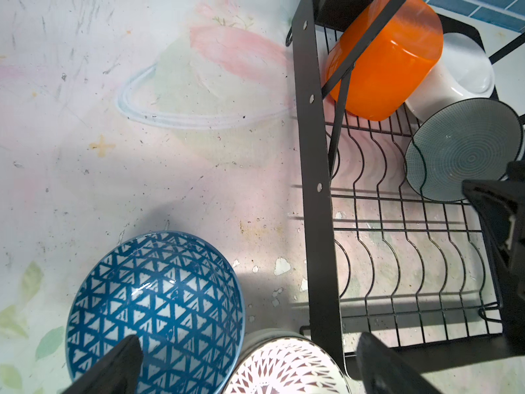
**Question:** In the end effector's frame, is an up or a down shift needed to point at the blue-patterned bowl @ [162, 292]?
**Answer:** It's down in the gripper's frame.

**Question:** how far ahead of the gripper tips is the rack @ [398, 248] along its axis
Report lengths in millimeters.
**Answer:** It's 175 millimeters.

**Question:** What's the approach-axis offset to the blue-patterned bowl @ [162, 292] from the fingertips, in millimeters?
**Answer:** Roughly 84 millimeters ahead of the tips.

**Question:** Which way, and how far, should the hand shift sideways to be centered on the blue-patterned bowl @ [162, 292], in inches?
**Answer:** Looks like 3.0 inches left.

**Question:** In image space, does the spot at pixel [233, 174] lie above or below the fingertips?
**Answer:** The spot at pixel [233, 174] appears above the fingertips in the photo.

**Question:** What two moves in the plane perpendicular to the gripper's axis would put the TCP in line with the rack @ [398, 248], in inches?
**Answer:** Move the gripper 7.8 inches right and 3.3 inches down.

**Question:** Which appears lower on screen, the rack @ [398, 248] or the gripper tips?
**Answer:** The gripper tips are lower in the image.

